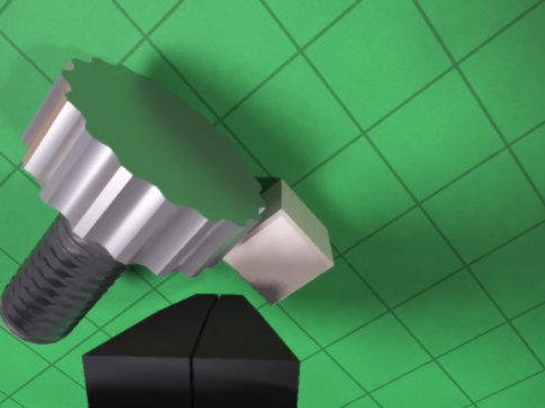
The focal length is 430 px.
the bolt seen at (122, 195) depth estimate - 7 centimetres
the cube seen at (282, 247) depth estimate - 10 centimetres
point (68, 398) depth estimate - 16 centimetres
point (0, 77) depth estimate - 11 centimetres
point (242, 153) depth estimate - 11 centimetres
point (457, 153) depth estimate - 11 centimetres
